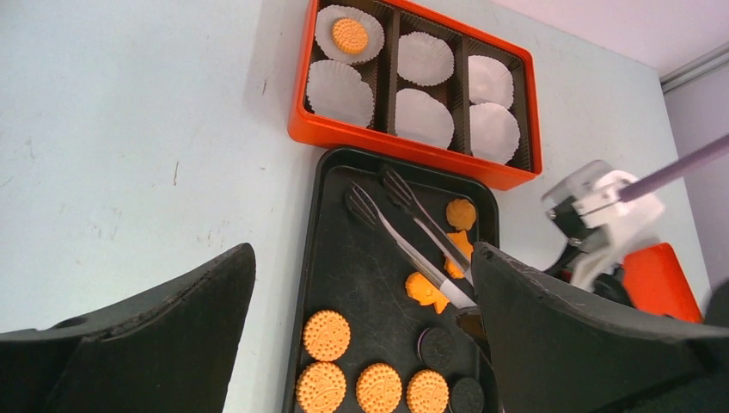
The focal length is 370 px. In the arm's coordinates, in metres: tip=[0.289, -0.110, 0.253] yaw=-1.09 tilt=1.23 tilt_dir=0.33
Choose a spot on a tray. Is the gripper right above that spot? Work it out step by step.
Tray: pixel (355, 270)
Spot straight below the gripper: (271, 299)
Gap right in the image ≈ 0.088 m
Gap up in the image ≈ 0.032 m
Image right, in the arm's axes = (cos(yaw), sin(yaw)) = (cos(-1.09), sin(-1.09)) = (0.462, -0.887)
Image up, in the arm's axes = (-sin(yaw), cos(yaw)) = (0.887, 0.462)
Move = gap right × image right + gap up × image up = 0.088 × (0.462, -0.887) + 0.032 × (0.887, 0.462) = (0.069, -0.063) m
Target = tip + move = (0.289, -0.110) + (0.069, -0.063) = (0.358, -0.173) m
Distance to move = √(0.069² + (-0.063)²) = 0.093 m
Lined up (within 0.02 m)? 0.093 ≥ 0.02, so no
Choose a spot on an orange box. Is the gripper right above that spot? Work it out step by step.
Orange box: pixel (403, 17)
Spot straight below the gripper: (271, 299)
Gap right in the image ≈ 0.136 m
Gap up in the image ≈ 0.356 m
Image right, in the arm's axes = (cos(yaw), sin(yaw)) = (cos(-1.09), sin(-1.09)) = (0.462, -0.887)
Image up, in the arm's axes = (-sin(yaw), cos(yaw)) = (0.887, 0.462)
Move = gap right × image right + gap up × image up = 0.136 × (0.462, -0.887) + 0.356 × (0.887, 0.462) = (0.379, 0.044) m
Target = tip + move = (0.289, -0.110) + (0.379, 0.044) = (0.668, -0.066) m
Distance to move = √(0.379² + 0.044²) = 0.382 m
Lined up (within 0.02 m)? 0.382 ≥ 0.02, so no
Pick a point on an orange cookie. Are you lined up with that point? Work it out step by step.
Orange cookie: pixel (378, 383)
Spot straight below the gripper: (271, 299)
Gap right in the image ≈ 0.110 m
Gap up in the image ≈ -0.081 m
Image right, in the arm's axes = (cos(yaw), sin(yaw)) = (cos(-1.09), sin(-1.09)) = (0.462, -0.887)
Image up, in the arm's axes = (-sin(yaw), cos(yaw)) = (0.887, 0.462)
Move = gap right × image right + gap up × image up = 0.110 × (0.462, -0.887) + (-0.081) × (0.887, 0.462) = (-0.021, -0.135) m
Target = tip + move = (0.289, -0.110) + (-0.021, -0.135) = (0.268, -0.245) m
Distance to move = √((-0.021)² + (-0.135)²) = 0.137 m
Lined up (within 0.02 m)? 0.137 ≥ 0.02, so no
